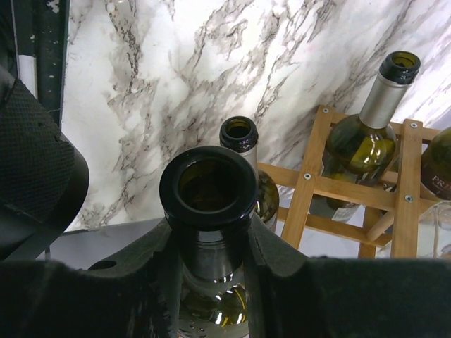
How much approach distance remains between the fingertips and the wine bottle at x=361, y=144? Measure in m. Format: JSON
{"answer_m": 0.129}

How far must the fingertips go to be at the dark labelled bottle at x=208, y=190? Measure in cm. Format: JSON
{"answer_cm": 3.6}

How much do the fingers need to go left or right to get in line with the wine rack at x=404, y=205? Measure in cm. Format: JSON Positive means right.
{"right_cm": 18.9}

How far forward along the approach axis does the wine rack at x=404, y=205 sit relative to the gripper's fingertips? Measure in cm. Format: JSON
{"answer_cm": 7.3}

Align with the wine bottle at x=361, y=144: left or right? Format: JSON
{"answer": "right"}

